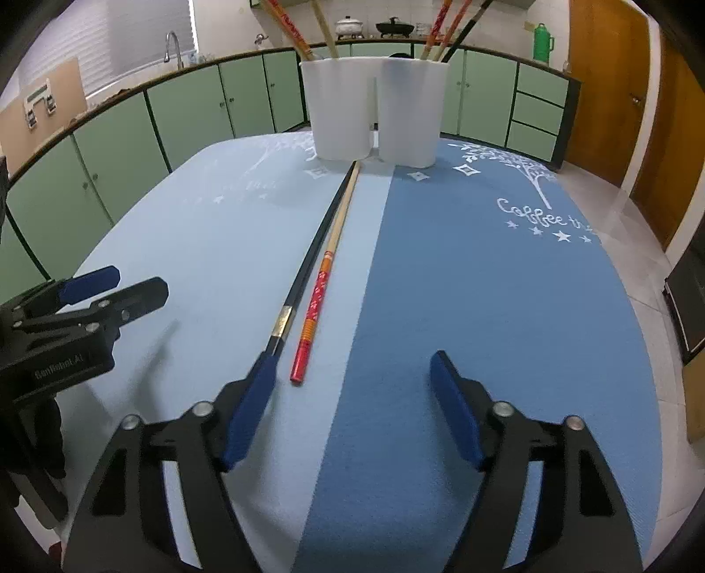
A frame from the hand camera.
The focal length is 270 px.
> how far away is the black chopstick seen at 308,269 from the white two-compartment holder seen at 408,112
19 centimeters
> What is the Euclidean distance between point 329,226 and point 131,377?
18 centimeters
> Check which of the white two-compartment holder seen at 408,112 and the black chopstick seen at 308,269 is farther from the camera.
the white two-compartment holder
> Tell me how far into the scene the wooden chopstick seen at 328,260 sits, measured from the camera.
17 centimeters
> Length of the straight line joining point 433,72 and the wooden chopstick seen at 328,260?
20 centimeters
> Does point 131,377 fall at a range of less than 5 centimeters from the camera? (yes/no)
no
